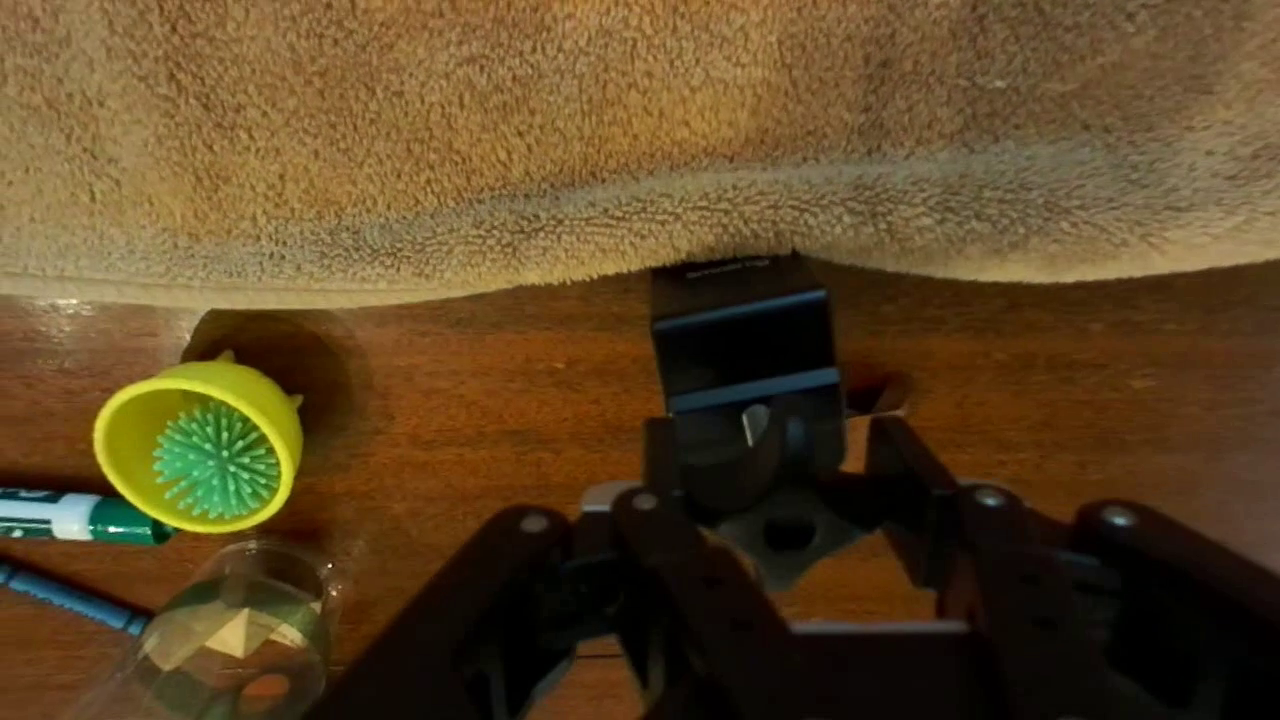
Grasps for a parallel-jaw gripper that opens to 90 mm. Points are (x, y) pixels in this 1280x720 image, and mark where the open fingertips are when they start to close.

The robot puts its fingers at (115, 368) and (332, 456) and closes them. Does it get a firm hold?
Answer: Yes

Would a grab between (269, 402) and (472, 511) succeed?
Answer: No

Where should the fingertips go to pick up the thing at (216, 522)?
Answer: [[105, 355], [333, 479]]

